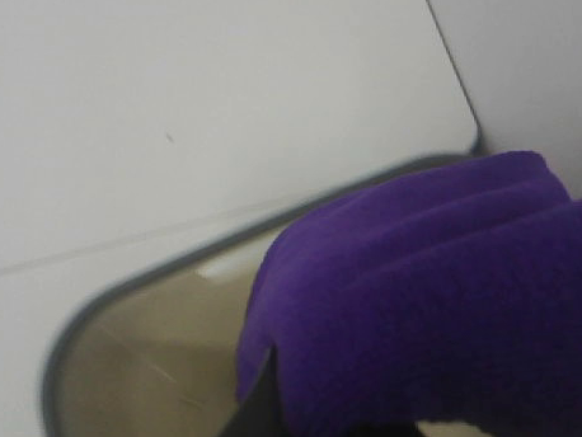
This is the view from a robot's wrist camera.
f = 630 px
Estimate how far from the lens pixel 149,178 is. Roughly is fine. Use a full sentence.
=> The camera is separated from pixel 149,178 by 61 cm.
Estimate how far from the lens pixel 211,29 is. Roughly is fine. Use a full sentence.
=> The camera is separated from pixel 211,29 by 66 cm.
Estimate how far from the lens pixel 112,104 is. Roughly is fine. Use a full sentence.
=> The camera is separated from pixel 112,104 by 63 cm.
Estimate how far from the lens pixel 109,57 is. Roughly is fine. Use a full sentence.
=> The camera is separated from pixel 109,57 by 64 cm.
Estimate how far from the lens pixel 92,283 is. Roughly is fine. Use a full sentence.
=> The camera is separated from pixel 92,283 by 57 cm.
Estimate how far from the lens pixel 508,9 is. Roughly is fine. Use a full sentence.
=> The camera is separated from pixel 508,9 by 55 cm.
